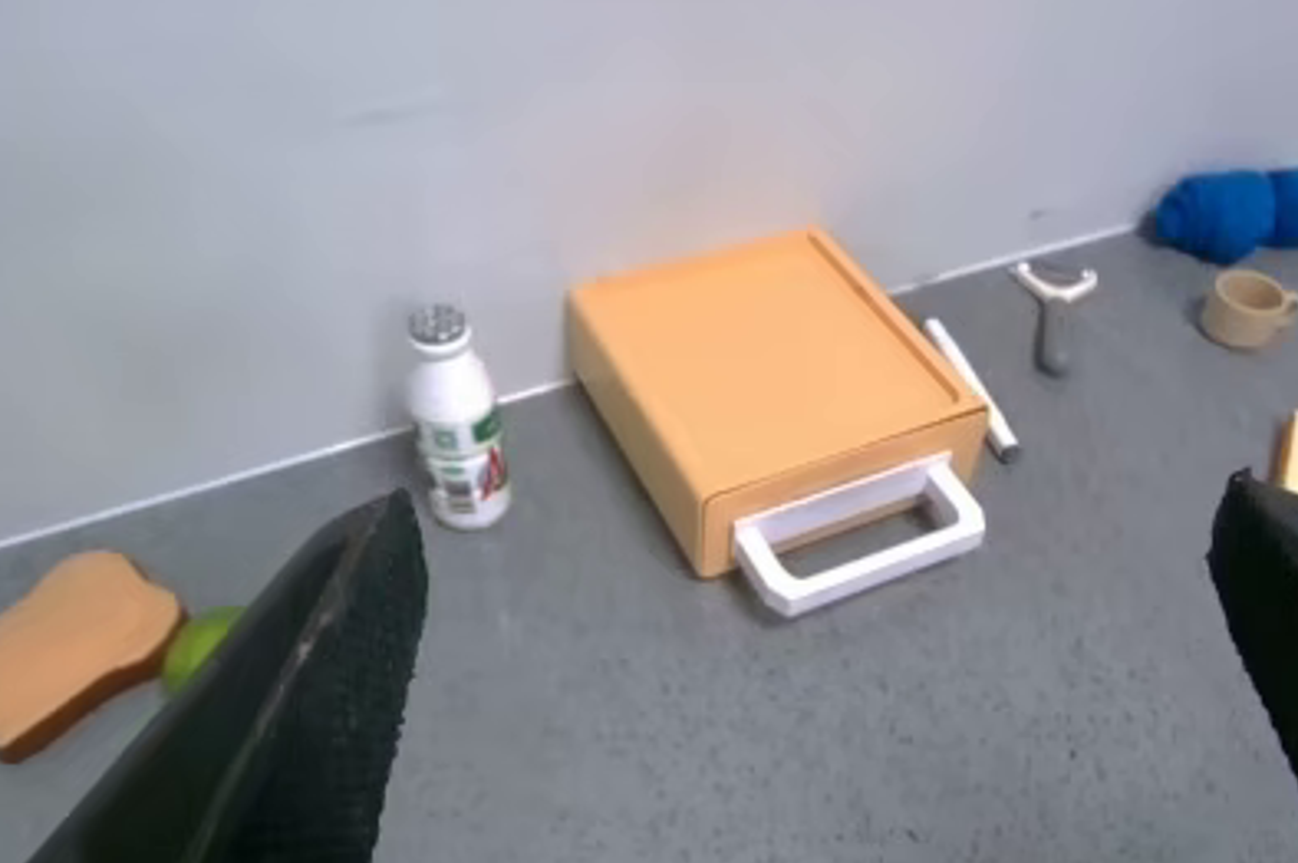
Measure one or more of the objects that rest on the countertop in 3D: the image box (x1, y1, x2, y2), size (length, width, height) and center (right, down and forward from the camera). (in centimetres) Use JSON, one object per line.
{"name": "white bottle", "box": [405, 303, 511, 530], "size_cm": [3.9, 3.9, 14.3], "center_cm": [-10.8, 0.4, 63.2]}
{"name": "orange box", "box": [567, 231, 988, 576], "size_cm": [21.8, 20.5, 7.9], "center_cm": [7.4, -1.7, 70.1]}

